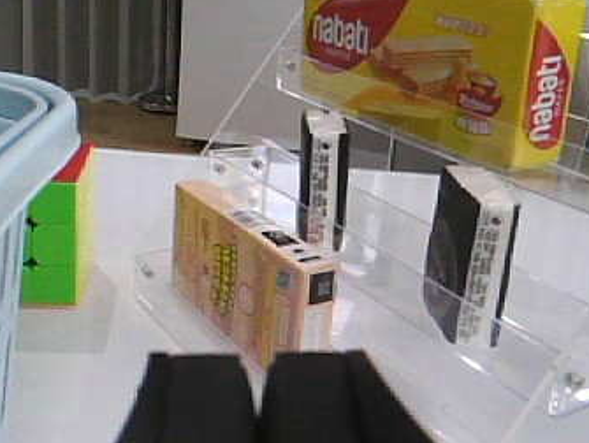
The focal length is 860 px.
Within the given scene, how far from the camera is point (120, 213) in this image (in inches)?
30.03

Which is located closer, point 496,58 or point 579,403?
point 579,403

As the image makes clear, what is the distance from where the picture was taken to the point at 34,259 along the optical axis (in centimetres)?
56.8

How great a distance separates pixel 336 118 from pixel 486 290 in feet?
0.50

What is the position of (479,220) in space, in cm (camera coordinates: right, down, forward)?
(8.5, -0.1, 40.7)

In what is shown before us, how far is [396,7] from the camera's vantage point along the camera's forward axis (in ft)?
1.66

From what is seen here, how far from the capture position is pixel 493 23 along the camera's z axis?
17.63 inches

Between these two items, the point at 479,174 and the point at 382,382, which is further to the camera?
the point at 479,174

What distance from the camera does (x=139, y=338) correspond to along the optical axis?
56.2 centimetres

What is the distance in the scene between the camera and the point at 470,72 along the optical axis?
18.39 inches

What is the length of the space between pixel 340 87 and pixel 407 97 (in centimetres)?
6.5

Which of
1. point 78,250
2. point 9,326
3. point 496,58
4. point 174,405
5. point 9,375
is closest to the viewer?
point 174,405

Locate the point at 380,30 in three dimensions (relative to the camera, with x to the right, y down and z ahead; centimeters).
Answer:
(5.2, -11.5, 52.1)

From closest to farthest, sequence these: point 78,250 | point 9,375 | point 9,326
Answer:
point 9,326
point 9,375
point 78,250

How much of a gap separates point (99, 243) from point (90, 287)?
0.263 feet

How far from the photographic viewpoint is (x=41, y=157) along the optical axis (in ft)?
1.04

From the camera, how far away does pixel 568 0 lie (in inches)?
17.17

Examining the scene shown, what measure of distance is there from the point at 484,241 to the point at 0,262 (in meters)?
0.22

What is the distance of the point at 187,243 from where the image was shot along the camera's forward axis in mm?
580

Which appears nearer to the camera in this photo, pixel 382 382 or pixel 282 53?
pixel 382 382

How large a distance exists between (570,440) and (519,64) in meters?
0.21

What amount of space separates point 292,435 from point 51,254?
1.643 ft

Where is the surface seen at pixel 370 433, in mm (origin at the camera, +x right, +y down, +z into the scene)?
(8, 22, 93)
